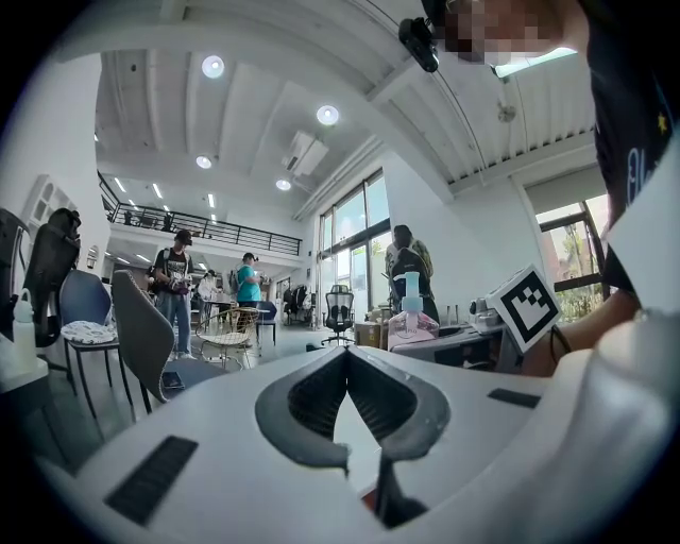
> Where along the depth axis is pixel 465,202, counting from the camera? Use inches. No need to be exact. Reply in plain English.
Pixel 465,202 has a depth from the camera of 77 in.
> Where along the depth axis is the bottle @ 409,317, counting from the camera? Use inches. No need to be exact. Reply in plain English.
The bottle @ 409,317 has a depth from the camera of 8 in.
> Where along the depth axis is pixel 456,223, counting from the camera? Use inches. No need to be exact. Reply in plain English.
Pixel 456,223 has a depth from the camera of 81 in.
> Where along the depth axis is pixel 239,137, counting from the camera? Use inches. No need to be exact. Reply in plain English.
Pixel 239,137 has a depth from the camera of 143 in.
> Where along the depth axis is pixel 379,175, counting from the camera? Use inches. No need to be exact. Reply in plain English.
Pixel 379,175 has a depth from the camera of 156 in.
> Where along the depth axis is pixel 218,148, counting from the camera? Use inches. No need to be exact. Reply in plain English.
Pixel 218,148 has a depth from the camera of 150 in.
